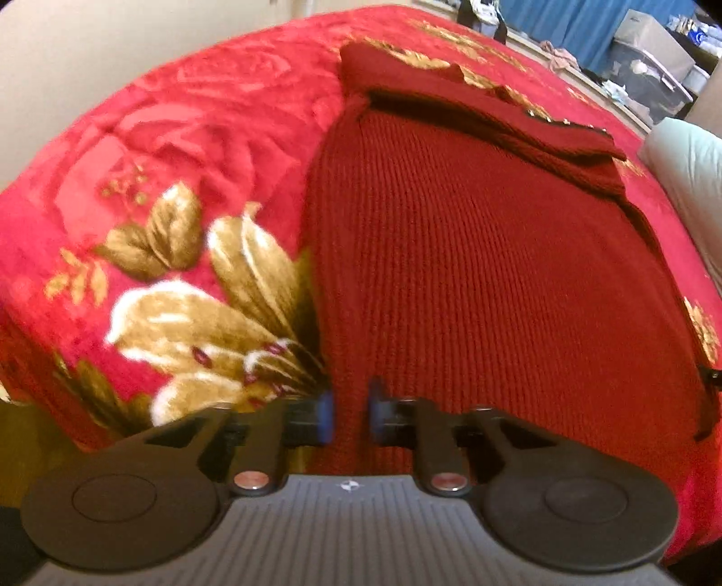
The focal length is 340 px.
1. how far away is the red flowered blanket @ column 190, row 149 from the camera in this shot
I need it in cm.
It's about 23 cm away.
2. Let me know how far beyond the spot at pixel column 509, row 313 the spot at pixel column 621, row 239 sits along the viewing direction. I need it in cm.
Around 11 cm deeper.
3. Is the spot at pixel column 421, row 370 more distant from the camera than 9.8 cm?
Yes
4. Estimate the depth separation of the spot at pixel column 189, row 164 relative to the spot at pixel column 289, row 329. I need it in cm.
The spot at pixel column 189, row 164 is farther by 4 cm.
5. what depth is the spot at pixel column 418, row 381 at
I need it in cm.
17 cm or so.
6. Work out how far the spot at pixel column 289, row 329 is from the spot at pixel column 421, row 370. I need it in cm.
I'd say 8 cm.
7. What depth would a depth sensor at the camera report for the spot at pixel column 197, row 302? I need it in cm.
I'd estimate 18 cm.
